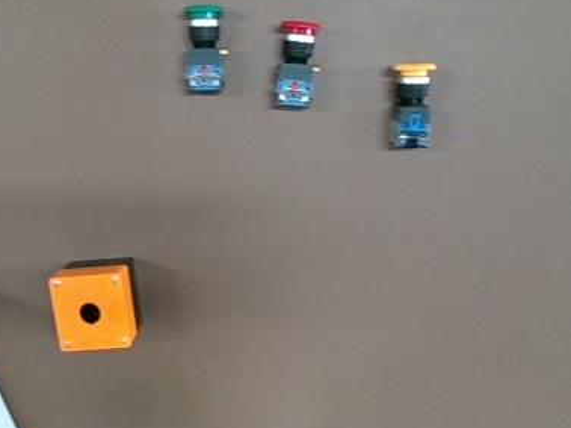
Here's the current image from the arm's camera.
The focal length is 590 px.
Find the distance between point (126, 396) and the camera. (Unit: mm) 641 mm
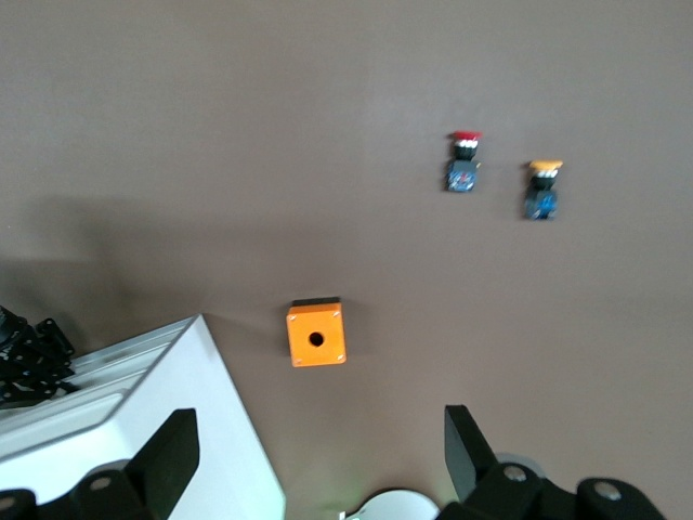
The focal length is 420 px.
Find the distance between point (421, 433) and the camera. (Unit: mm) 678 mm
